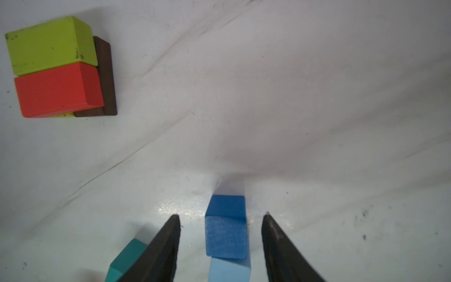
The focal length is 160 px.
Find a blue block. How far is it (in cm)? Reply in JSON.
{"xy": [226, 227], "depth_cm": 11.1}
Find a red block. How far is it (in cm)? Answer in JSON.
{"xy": [60, 90], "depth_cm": 11.8}
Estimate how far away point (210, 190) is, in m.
0.141
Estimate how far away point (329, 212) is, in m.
0.129
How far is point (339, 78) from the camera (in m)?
0.120
